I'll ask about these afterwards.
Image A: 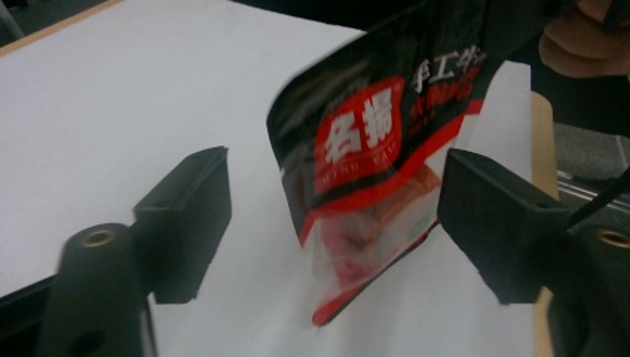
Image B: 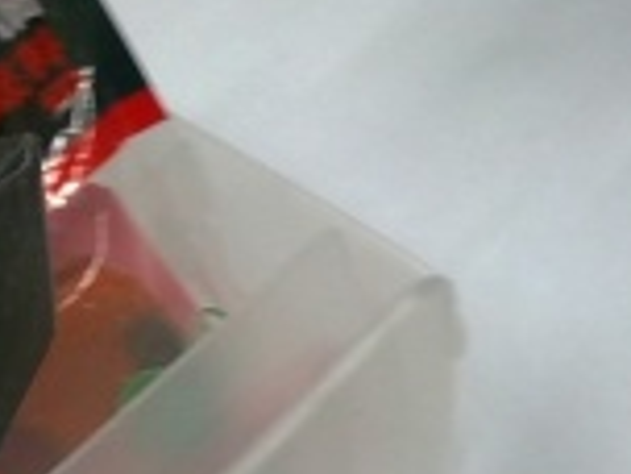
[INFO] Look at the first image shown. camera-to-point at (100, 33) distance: 37.4 centimetres
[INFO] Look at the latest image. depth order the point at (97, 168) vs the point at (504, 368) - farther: the point at (504, 368)
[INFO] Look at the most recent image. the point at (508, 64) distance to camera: 31.9 centimetres
